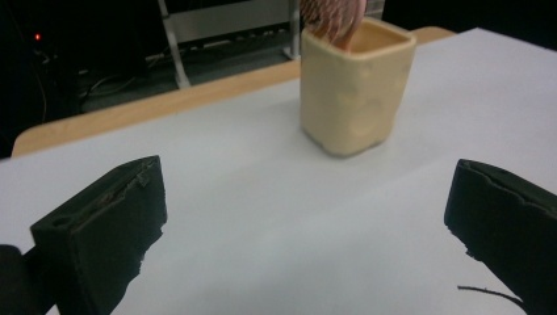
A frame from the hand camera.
**From where this photo was taken, how far away is pixel 400,22 (m)?**
1.36

**Tell me how far into the scene pixel 163,45 sits, measured from the camera. I need it in m.**
1.59

**In this picture, how far from the camera is pixel 498,59 (m)?**
0.46

**what is the distance from camera to pixel 107,76 minus the distance to pixel 47,37
I need it in m.**
0.33

**For my depth test, please say which of pixel 237,15 and pixel 150,204 is the farther object.**
pixel 237,15

**If I drew a straight line from pixel 47,37 to pixel 107,76, how long would it be (m)?**
0.36

**How far is it from pixel 163,45 over to pixel 237,15 (m)?**
0.45

